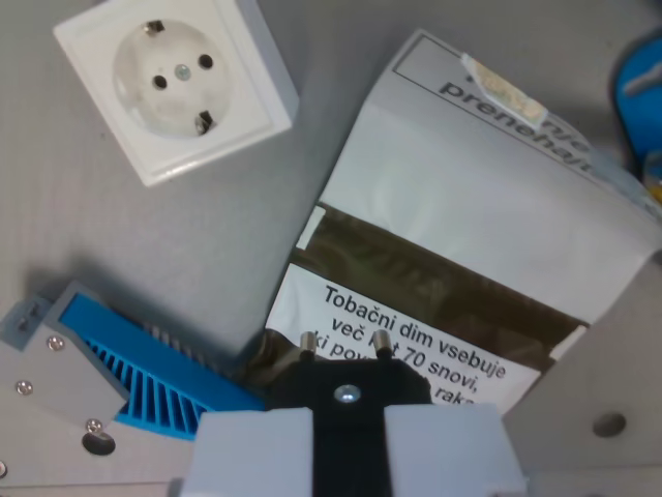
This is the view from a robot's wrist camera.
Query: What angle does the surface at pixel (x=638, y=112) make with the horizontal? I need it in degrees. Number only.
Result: 17
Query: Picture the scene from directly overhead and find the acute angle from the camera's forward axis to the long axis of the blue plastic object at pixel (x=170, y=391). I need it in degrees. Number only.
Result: 51
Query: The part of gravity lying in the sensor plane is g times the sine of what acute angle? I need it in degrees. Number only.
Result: 25
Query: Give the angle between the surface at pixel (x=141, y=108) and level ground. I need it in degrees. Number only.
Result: 72
